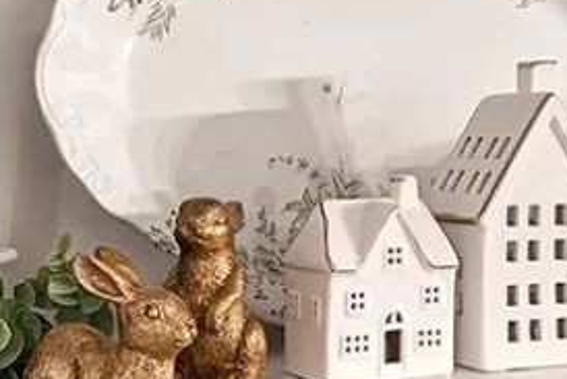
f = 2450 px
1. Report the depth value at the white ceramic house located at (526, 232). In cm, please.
123.3cm.
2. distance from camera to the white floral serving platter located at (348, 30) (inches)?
52.8in.
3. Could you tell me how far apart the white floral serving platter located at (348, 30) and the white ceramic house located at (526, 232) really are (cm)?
17.6cm.
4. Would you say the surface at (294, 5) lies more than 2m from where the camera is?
No.
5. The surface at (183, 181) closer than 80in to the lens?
Yes.
